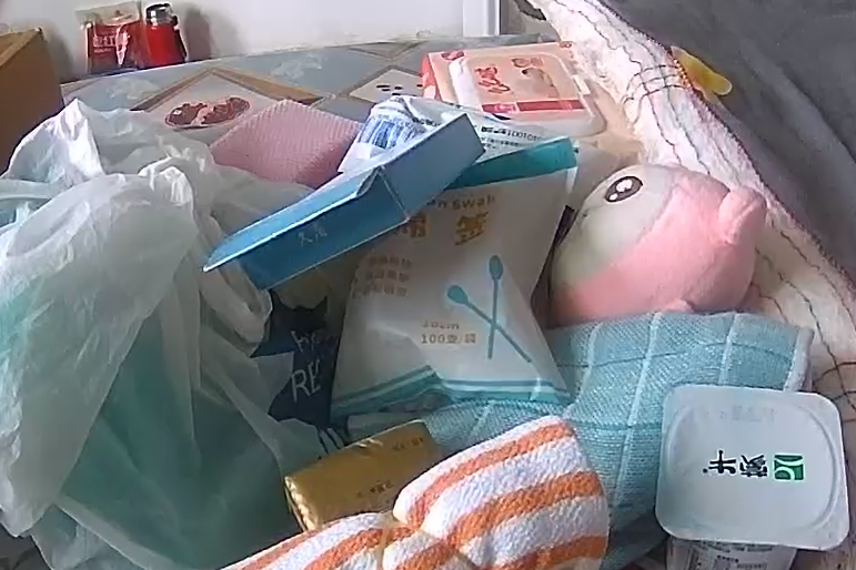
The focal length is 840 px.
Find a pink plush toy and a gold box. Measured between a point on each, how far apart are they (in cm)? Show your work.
Pink plush toy: at (652, 244), depth ≈ 33.0 cm
Gold box: at (363, 477), depth ≈ 28.7 cm
Gap in the image plane ≈ 15.7 cm
Depth gap = 33.0 − 28.7 = 4.3 cm
Straight-line distance = √(gap in the image plane² + depth gap²) = √(15.7² + 4.3²) = 16.3 cm
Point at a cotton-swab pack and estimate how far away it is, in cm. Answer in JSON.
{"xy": [452, 299], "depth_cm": 34.9}
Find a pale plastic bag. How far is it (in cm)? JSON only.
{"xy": [86, 355], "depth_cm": 25.8}
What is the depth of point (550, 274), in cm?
37.6
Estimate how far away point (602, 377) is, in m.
0.31
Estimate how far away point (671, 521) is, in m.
0.25
